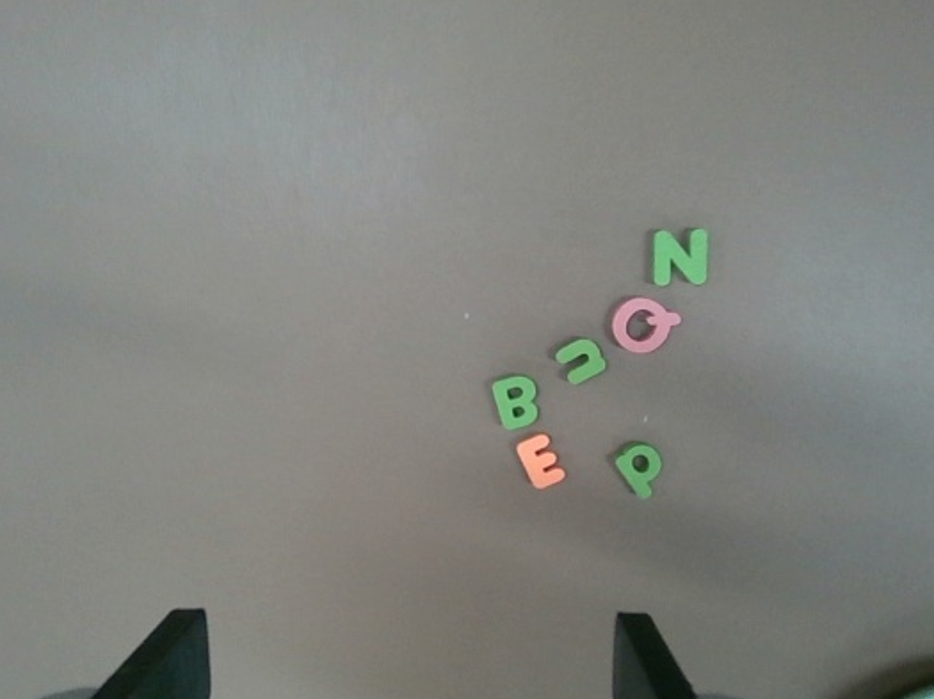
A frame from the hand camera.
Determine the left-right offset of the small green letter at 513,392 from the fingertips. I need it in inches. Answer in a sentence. For the fingers to line up with the small green letter at 513,392, the hand should shift 1.8 inches right.
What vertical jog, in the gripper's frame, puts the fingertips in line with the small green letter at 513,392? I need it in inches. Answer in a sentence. The up/down offset of the small green letter at 513,392 from the tool axis, in the gripper frame, is 1.5 inches up.
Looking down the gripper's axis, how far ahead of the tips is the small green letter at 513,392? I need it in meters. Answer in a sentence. Along the tool axis, the small green letter at 513,392 sits beyond the tool tip by 0.266 meters.
